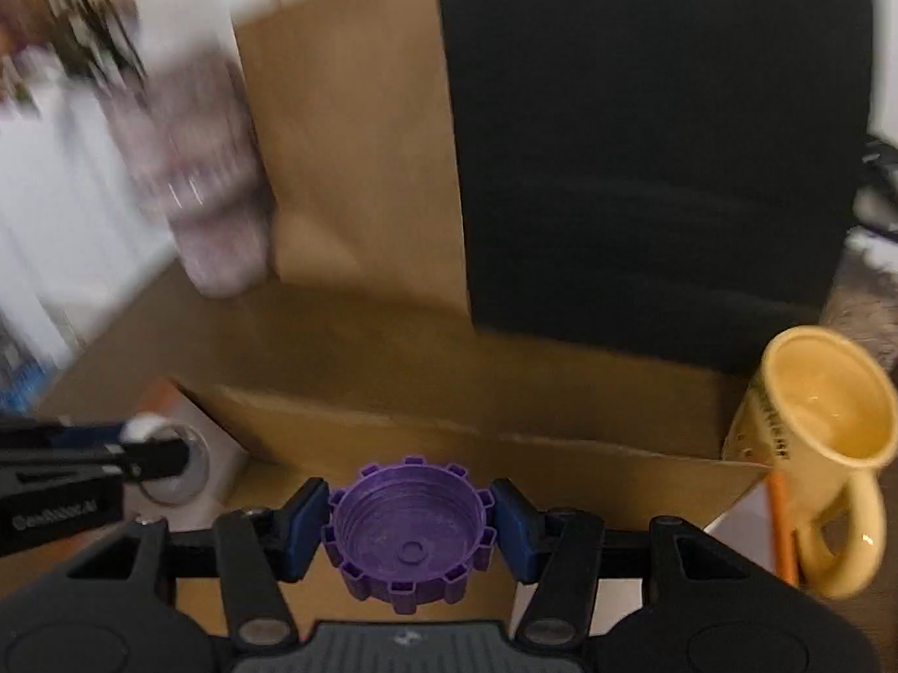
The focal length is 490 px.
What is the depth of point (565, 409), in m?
0.301
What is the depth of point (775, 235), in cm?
21.4
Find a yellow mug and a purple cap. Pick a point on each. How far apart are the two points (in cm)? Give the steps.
Yellow mug: pixel (826, 420), depth ≈ 17.8 cm
Purple cap: pixel (409, 540), depth ≈ 13.0 cm
Gap across the image ≈ 21.3 cm
Depth gap = 17.8 − 13.0 = 4.8 cm
Distance = √(gap across the image² + depth gap²) = √(21.3² + 4.8²) = 21.8 cm
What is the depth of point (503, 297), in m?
0.338
